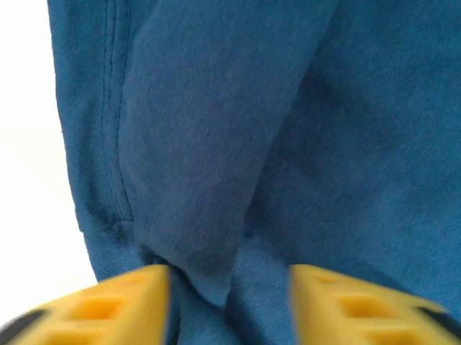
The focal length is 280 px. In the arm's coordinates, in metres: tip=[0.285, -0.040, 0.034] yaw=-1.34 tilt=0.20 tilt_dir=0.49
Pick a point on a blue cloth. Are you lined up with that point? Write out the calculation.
Blue cloth: at (250, 138)
Going straight down, the gripper lands at: (229, 271)
Error right in the picture: about 0.007 m
Error up in the picture: about 0.047 m
Picture right, in the arm's axes = (cos(yaw), sin(yaw)) = (cos(-1.34), sin(-1.34)) = (0.229, -0.973)
Picture up, in the arm's axes = (-sin(yaw), cos(yaw)) = (0.973, 0.229)
Move = error right * picture right + error up * picture up = 0.007 * (0.229, -0.973) + 0.047 * (0.973, 0.229) = (0.047, 0.004) m
Target = tip + move = (0.285, -0.040) + (0.047, 0.004) = (0.332, -0.036) m
Length of the move = sqrt(0.047^2 + 0.004^2) = 0.047 m
Lined up (within 0.02 m)? 0.047 >= 0.02, so no
